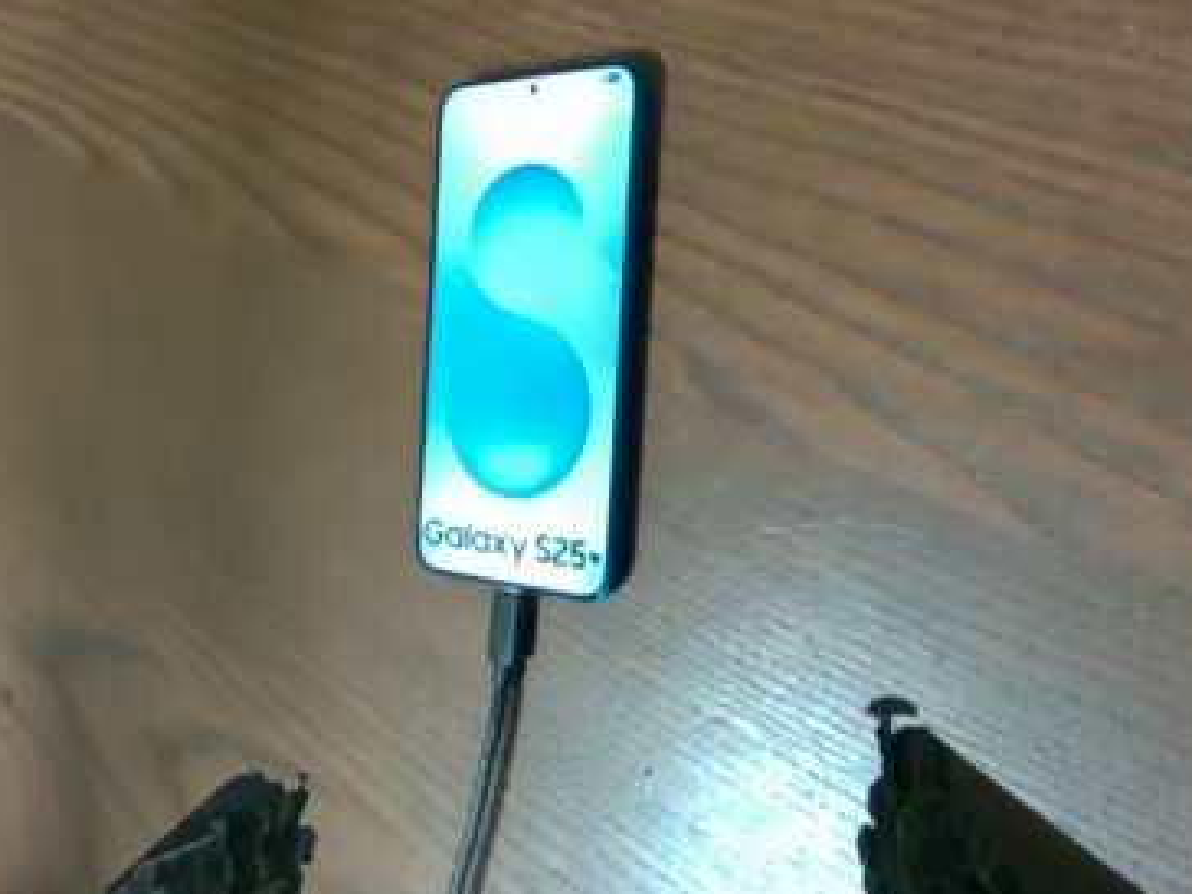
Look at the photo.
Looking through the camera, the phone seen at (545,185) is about 0.320 meters away.
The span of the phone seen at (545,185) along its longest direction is 0.158 meters.
